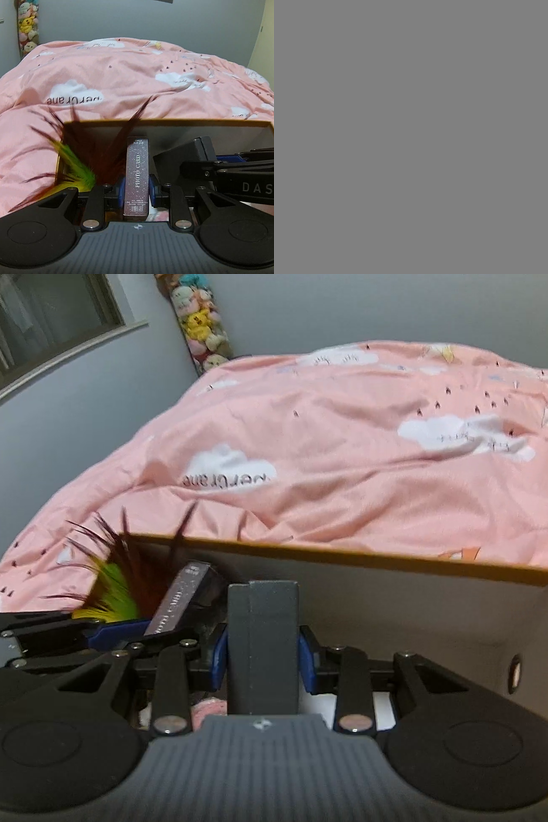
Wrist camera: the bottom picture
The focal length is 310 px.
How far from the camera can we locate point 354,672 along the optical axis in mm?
81

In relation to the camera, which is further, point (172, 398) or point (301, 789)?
point (172, 398)

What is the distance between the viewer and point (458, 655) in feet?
0.610

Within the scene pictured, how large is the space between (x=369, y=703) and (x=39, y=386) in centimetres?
162.0

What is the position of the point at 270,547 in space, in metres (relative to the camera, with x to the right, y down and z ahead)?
(-0.002, 0.000, 0.169)

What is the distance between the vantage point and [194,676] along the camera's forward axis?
87 millimetres

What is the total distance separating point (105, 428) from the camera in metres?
1.380

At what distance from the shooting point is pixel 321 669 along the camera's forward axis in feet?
0.308

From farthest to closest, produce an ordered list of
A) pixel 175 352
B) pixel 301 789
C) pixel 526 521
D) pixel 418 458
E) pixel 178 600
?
pixel 175 352, pixel 418 458, pixel 526 521, pixel 178 600, pixel 301 789

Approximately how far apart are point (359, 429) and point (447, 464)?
0.136 meters

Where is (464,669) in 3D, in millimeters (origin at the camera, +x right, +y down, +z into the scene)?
(135, 84, 181)

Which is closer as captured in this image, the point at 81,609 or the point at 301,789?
the point at 301,789

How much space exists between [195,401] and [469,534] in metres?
0.800

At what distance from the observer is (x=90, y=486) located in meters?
0.500

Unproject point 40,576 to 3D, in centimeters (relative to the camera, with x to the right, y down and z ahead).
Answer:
(-36.7, 4.3, 39.7)

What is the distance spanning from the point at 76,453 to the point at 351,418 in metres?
1.377

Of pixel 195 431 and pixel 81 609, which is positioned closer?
pixel 81 609

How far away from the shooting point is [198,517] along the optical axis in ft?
1.243

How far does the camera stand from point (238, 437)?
44.5 cm

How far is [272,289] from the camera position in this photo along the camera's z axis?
1.422 m

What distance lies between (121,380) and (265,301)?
0.983 m

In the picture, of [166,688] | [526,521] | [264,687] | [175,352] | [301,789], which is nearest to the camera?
[301,789]

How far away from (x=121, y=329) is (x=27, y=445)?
0.866m
